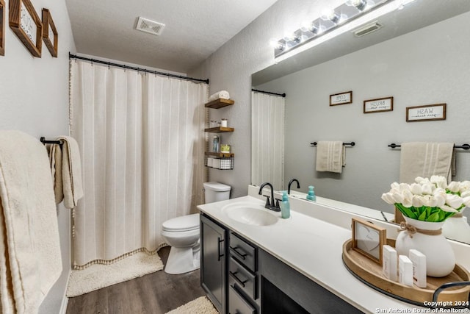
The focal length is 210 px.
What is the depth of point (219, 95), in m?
2.223
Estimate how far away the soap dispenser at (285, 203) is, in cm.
142.6
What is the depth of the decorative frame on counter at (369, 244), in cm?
88.8
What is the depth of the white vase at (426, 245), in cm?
74.0
